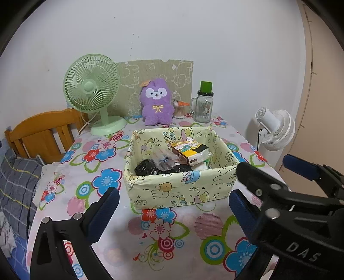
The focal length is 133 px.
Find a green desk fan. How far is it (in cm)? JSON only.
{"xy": [92, 86], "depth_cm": 32.8}
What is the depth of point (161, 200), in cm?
21.5
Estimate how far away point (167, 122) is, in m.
0.55
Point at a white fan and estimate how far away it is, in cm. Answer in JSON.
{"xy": [275, 129], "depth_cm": 61.3}
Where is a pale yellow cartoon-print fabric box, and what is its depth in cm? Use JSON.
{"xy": [183, 189], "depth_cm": 20.4}
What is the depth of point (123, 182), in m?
0.29
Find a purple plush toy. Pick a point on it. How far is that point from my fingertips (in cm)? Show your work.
Where the fingertips would meet: pixel (173, 185), depth ≈ 13.1 cm
Purple plush toy: pixel (157, 103), depth ≈ 51.5 cm
Ahead = object depth − fingertip depth = 51.5 − 13.1 = 38.4 cm
Right of the fingertips ≈ -6.6 cm
Down from the fingertips ≈ -22.6 cm
Total distance = √(ahead² + right² + down²) = √(38.4² + (-6.6)² + (-22.6)²) = 45.0 cm
